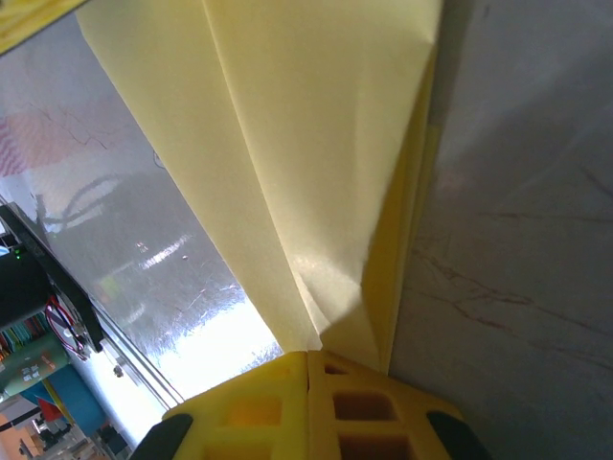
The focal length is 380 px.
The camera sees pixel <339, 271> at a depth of 7.2 cm.
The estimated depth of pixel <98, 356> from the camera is 39.6 cm.
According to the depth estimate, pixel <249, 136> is 7.3 cm from the camera.
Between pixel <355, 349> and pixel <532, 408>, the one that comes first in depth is pixel <532, 408>.
